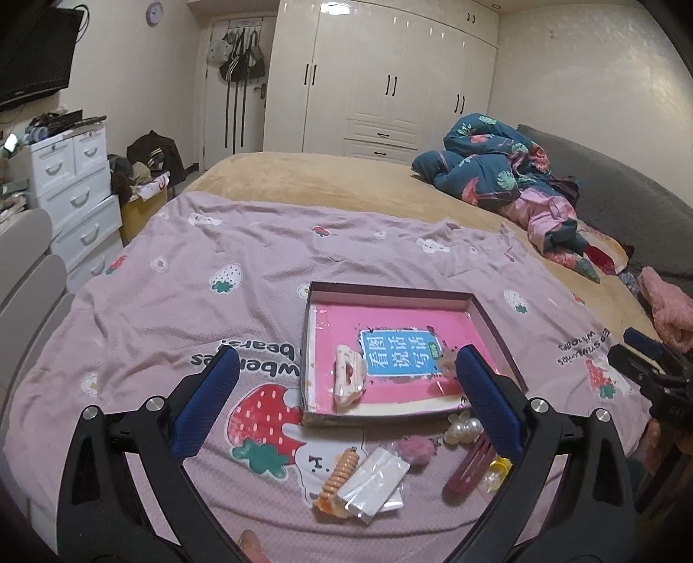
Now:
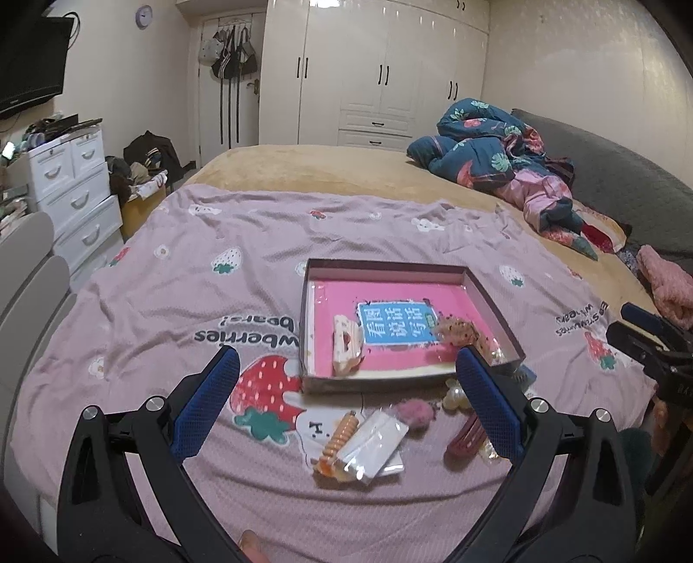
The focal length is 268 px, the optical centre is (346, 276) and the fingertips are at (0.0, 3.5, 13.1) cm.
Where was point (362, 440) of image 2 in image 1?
[363, 478]
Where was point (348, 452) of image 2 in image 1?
[349, 491]
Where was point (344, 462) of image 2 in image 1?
[345, 500]
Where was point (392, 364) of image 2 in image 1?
[394, 397]
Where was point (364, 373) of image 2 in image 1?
[366, 407]
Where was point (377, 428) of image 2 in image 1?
[379, 466]
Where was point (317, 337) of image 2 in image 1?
[318, 367]
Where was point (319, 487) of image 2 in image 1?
[318, 521]
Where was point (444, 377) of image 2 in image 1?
[446, 413]
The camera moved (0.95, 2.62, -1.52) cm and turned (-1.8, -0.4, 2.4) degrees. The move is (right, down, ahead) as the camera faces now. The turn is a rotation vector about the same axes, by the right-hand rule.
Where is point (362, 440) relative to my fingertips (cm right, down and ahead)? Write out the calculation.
In image 1: (363, 478)
Lens distortion: too large to triangulate
Estimated depth ≈ 21.0 cm
Right of the camera ≈ 1.5 cm
Down from the camera ≈ 15.0 cm
From the fingertips = (right, down, depth) − fingertips = (1.5, 15.0, 21.0) − (0.0, 3.5, 13.1) = (1.5, 11.5, 7.9) cm
Between the fingers? no
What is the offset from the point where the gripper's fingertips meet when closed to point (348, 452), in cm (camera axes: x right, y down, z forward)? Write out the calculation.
In image 1: (349, 491)
Lens distortion: too large to triangulate
Estimated depth ≈ 19.8 cm
Right of the camera ≈ 0.2 cm
Down from the camera ≈ 15.6 cm
From the fingertips = (right, down, depth) − fingertips = (0.2, 15.6, 19.8) − (0.0, 3.5, 13.1) = (0.2, 12.1, 6.7) cm
Between the fingers? no
